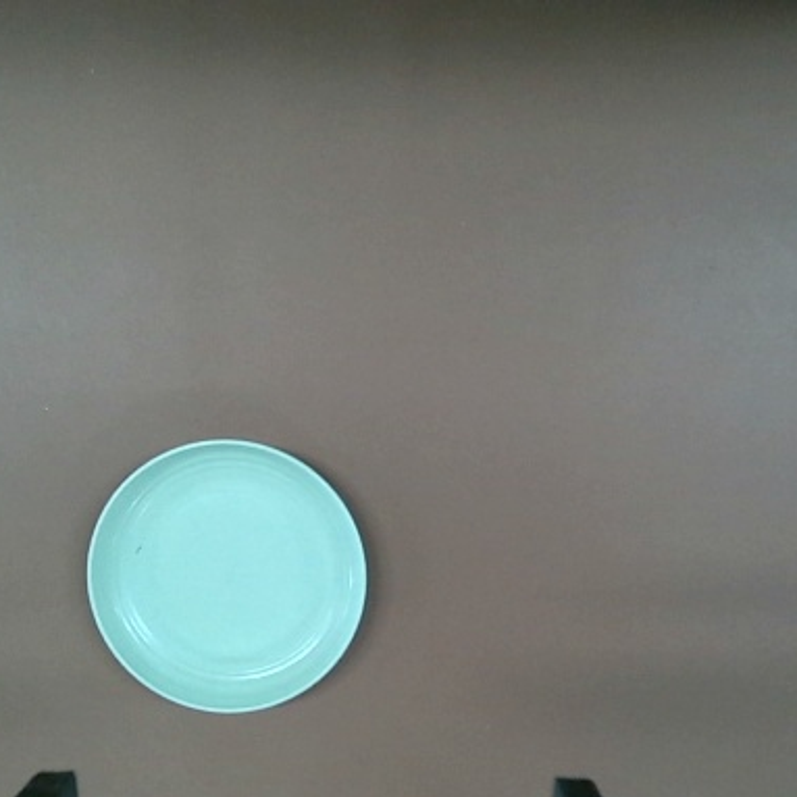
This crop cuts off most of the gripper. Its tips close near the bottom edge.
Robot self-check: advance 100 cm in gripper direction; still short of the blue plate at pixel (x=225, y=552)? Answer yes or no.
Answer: no
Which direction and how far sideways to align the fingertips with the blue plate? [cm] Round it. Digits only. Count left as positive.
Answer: +10
